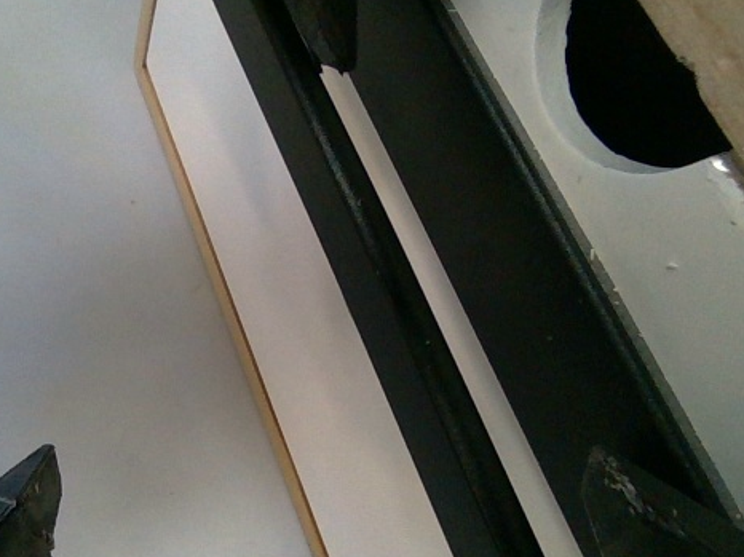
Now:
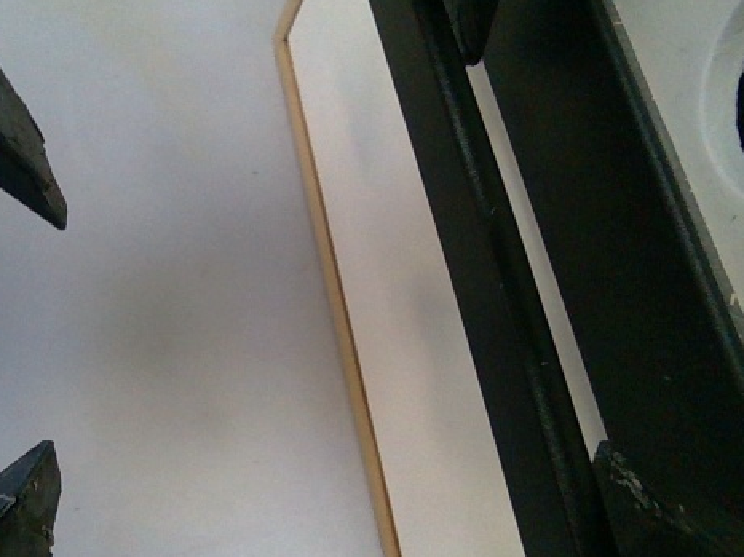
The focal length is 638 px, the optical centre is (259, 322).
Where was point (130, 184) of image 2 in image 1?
[2, 231]
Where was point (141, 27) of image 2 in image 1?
out of view
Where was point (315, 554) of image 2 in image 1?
out of view
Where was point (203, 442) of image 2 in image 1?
[114, 482]
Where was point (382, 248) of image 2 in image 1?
[260, 257]
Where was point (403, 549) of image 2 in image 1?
[331, 553]
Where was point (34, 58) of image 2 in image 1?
out of view
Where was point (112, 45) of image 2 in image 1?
out of view
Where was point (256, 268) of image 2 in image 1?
[145, 297]
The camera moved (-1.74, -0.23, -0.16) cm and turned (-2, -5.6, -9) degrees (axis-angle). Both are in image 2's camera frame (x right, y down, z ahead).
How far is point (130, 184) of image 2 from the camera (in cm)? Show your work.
In image 1: (2, 231)
Lens distortion: small
With the camera's turn undone = (2, 231) rotated by (2, 5.6, 9) degrees = (89, 178)
Disparity in x = 89 − 130 = -41 px
Pixels from centre = 89 − 259 = -170 px
Depth = (focal length × move right − pixels from centre × move ahead) / disparity = (638 × (-1.74) − (-170) × (-0.16)) / (-41) = (-1110.12 − 27.2) / (-41) = -1137.32 / (-41) = 27.7 cm
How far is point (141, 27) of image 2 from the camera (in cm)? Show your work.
In image 1: out of view, so can't triangulate
Depth by eye ≈ 29.2 cm
